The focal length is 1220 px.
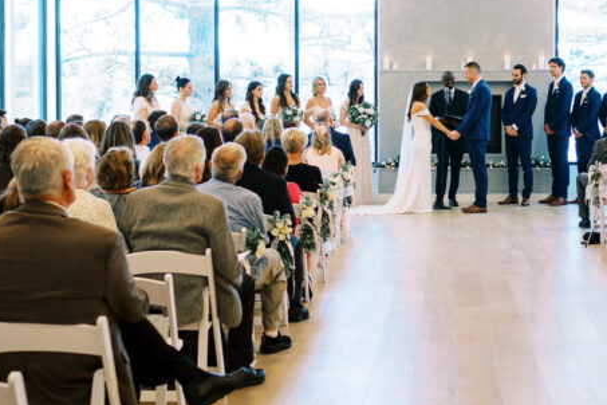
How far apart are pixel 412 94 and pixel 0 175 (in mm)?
8971

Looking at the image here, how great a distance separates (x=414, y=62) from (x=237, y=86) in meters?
2.78

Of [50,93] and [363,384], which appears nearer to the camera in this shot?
[363,384]

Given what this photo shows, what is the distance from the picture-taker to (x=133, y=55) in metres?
18.6

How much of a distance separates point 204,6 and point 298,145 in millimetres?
9610

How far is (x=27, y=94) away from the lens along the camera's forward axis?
713 inches

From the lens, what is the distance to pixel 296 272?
8.42 m

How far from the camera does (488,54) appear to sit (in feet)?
56.9

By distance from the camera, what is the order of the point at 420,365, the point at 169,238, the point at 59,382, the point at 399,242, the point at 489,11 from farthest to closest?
the point at 489,11, the point at 399,242, the point at 420,365, the point at 169,238, the point at 59,382

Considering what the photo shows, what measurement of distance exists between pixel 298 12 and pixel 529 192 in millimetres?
4579

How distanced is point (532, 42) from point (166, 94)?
578cm

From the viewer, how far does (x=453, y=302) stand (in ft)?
29.1

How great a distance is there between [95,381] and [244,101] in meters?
15.0

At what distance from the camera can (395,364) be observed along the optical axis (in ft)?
22.9

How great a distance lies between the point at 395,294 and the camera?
9279 millimetres

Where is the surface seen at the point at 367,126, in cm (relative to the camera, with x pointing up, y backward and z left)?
(97, -1562, -82)

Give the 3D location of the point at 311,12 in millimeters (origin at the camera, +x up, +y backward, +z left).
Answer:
(2846, -18299, -119)

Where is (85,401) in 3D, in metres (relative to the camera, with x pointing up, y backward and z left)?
(-0.68, -4.32, 0.74)

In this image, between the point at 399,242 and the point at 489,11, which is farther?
the point at 489,11

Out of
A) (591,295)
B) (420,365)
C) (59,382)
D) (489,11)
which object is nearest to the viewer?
(59,382)

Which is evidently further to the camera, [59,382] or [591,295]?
[591,295]

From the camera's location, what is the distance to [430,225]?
13.9 m

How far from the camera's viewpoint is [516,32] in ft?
56.7
